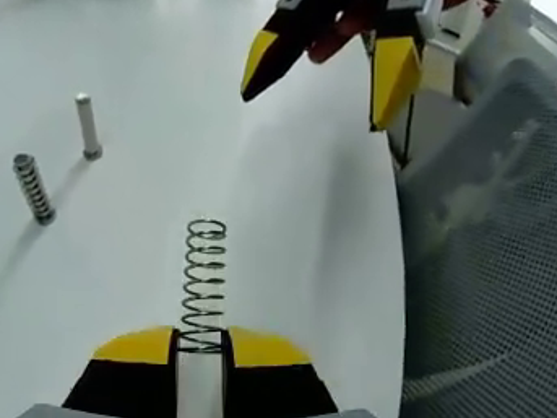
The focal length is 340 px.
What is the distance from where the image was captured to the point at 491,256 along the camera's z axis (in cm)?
25.6

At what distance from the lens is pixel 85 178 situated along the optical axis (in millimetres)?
240

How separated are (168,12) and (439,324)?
0.602m

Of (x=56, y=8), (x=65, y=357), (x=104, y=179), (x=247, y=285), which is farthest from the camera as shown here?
(x=56, y=8)

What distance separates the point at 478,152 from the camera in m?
0.262

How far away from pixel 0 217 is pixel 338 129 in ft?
1.067

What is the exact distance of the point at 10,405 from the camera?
12.4cm

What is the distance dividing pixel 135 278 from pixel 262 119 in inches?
8.03

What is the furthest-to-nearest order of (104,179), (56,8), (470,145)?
(56,8), (470,145), (104,179)

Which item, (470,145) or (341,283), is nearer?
(341,283)

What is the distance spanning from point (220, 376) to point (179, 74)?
12.91 inches

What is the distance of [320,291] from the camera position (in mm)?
226

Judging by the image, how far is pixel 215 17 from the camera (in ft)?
1.684

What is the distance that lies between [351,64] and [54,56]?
1.404 ft

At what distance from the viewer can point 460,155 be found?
27.3cm

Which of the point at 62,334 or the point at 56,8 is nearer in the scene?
the point at 62,334

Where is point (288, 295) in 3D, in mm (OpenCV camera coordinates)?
(8, 56, 219)

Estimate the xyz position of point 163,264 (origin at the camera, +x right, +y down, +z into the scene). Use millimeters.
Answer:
(-73, 37, 212)

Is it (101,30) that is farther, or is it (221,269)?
(101,30)

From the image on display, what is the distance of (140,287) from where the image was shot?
197 mm

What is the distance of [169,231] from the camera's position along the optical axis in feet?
0.748

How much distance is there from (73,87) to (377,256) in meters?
0.351

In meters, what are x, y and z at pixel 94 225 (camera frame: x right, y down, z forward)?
(-0.127, 0.014, 0.216)
